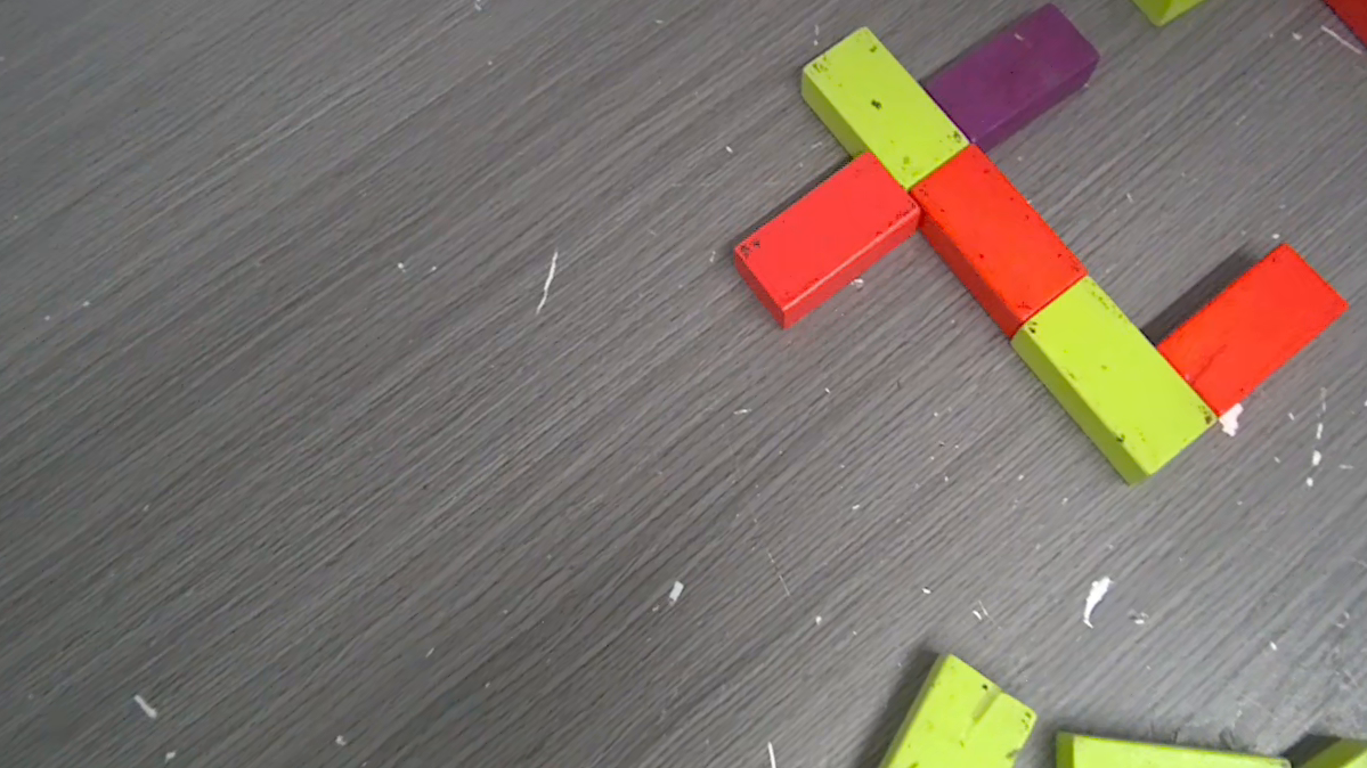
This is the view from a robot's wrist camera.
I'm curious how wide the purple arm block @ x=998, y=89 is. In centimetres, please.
I'd say 3.2 centimetres.

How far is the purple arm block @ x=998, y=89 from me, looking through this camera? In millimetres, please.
Somewhere near 272 millimetres.

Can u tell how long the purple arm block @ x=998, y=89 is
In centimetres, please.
5.7 centimetres.

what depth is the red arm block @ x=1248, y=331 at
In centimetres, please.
Estimated at 24.6 centimetres.

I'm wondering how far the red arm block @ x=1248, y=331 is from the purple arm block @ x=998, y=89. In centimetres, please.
Straight line: 11.4 centimetres.

